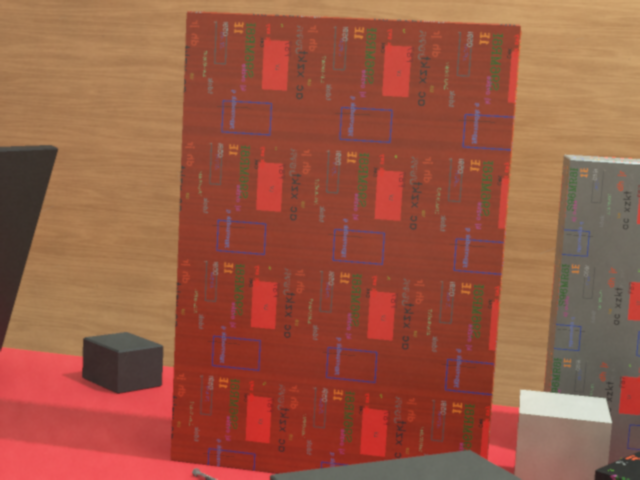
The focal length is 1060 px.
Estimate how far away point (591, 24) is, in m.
1.019
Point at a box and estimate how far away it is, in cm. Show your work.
Location: (339, 238)
Edges: (178, 240), (503, 253)
Span in the image = sqrt((503 - 178)^2 + (253 - 240)^2) = 325 px
True span: about 20.1 cm
Distance from the camera = focal length * true span / span in the image = 1060 * 20.1 / 325 = 65.6 cm
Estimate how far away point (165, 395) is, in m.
0.826
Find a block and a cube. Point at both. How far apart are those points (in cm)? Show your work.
Block: at (122, 362), depth: about 82.0 cm
Cube: at (561, 436), depth: about 63.9 cm
Gap in the image plane: about 29.9 cm
Depth gap = 82.0 - 63.9 = 18.1 cm
Total distance = sqrt(gap in the image plane^2 + depth gap^2) = sqrt(29.9^2 + 18.1^2) = 35.0 cm
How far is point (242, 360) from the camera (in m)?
0.664
